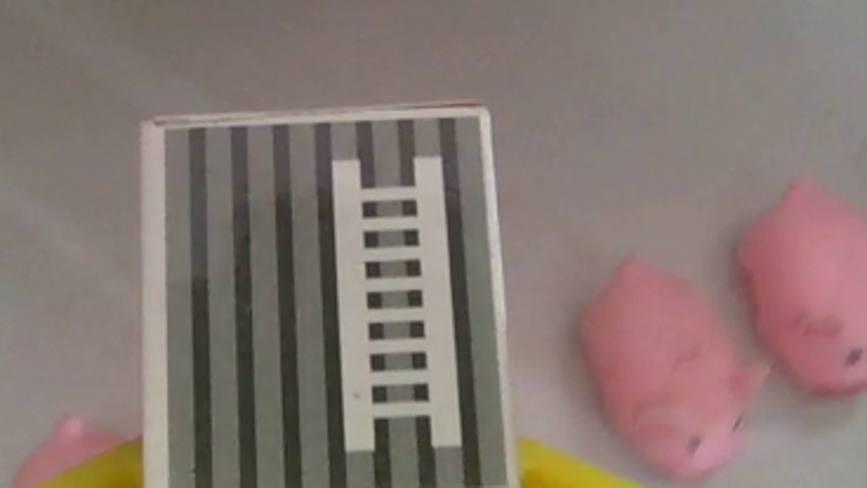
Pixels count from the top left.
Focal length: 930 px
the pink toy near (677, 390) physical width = 43 mm.
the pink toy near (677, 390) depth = 204 mm.
